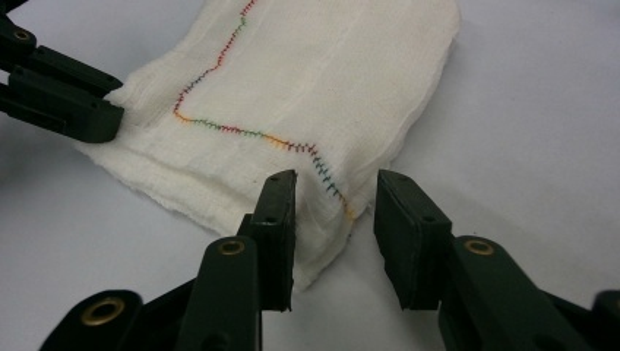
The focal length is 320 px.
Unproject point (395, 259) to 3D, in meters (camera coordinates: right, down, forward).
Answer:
(0.022, 0.022, 0.083)

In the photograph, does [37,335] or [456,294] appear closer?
[456,294]

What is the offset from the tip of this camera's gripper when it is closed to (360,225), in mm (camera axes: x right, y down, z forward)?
(8, 10, -9)

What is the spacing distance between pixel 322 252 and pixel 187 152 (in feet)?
0.243

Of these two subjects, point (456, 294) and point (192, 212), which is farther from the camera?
point (192, 212)

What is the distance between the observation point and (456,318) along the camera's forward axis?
6.4cm

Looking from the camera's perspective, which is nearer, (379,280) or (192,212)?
(379,280)

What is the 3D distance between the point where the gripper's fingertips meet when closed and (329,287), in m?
0.033

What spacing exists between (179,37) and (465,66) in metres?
0.174

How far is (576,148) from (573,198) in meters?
0.020

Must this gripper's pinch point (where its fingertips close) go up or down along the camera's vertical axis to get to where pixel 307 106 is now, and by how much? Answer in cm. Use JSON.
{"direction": "up", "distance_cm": 3.2}

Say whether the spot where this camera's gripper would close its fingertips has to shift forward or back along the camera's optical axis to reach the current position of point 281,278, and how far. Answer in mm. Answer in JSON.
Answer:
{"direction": "back", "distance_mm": 39}

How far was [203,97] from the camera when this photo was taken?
15.5cm

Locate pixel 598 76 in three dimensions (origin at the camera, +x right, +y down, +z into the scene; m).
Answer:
(0.115, -0.039, 0.125)

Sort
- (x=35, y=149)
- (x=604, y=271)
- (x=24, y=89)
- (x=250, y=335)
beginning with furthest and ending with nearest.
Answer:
1. (x=35, y=149)
2. (x=24, y=89)
3. (x=604, y=271)
4. (x=250, y=335)

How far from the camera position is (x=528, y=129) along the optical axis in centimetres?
12.2

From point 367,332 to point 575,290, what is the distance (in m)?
0.064

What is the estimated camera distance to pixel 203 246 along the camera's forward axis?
0.129 meters

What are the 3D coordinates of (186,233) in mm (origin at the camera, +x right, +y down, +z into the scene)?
(-53, 25, 138)

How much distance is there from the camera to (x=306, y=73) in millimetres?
134

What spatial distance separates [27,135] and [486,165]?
26.0 centimetres

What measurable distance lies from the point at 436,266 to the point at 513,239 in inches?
2.09

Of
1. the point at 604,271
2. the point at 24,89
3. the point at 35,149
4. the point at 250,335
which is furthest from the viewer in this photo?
the point at 35,149

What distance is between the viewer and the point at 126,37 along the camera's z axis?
22.4cm

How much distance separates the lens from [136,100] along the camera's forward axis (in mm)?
154

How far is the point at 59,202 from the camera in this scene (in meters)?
0.166

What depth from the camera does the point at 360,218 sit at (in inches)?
4.07
